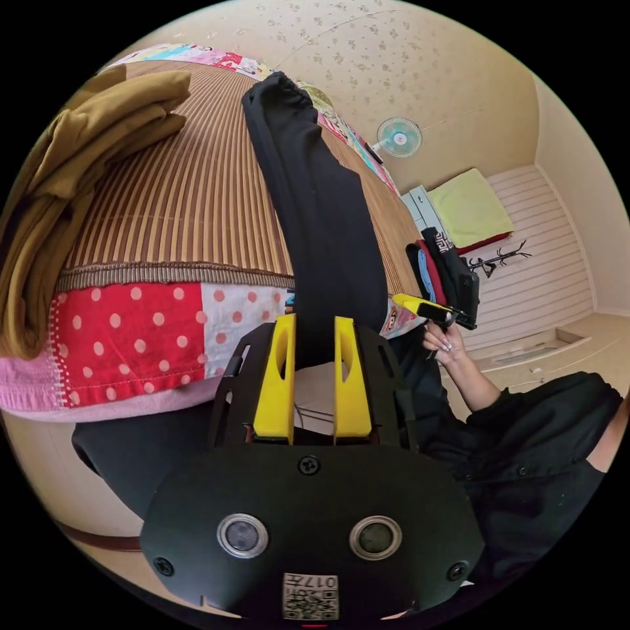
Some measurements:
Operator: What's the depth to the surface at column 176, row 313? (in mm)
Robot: 118 millimetres
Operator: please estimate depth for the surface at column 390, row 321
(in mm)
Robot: 464 millimetres
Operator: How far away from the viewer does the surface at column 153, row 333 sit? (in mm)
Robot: 104 millimetres
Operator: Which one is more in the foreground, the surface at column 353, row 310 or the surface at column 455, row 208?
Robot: the surface at column 353, row 310
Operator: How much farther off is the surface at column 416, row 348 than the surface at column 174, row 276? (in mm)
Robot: 515 millimetres
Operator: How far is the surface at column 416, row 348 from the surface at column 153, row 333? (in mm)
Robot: 719 millimetres
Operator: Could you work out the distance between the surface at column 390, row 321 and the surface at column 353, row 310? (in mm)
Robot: 225 millimetres
